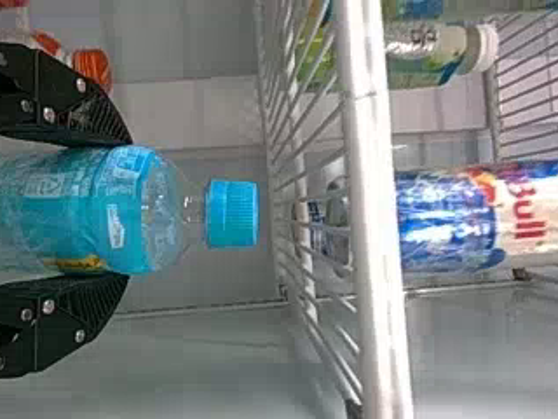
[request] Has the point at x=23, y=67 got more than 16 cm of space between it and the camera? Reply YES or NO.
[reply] NO
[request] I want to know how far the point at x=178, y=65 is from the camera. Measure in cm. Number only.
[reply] 45.8
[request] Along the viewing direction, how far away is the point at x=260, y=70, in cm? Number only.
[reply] 44.9
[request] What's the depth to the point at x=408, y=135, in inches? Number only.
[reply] 18.9
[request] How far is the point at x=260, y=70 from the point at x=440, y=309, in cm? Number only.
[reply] 32.6
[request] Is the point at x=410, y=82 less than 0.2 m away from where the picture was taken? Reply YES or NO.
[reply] NO
